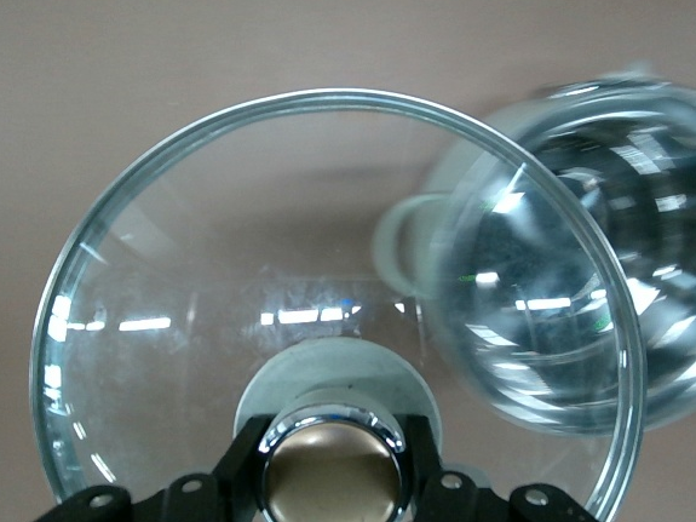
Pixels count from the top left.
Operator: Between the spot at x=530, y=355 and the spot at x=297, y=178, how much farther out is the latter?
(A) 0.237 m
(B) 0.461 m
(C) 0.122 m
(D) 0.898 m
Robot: C
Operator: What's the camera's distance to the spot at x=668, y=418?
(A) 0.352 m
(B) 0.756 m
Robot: A
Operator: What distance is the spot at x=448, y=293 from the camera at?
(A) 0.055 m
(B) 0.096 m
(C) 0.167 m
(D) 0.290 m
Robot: D
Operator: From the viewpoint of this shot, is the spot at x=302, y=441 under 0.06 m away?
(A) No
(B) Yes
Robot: A
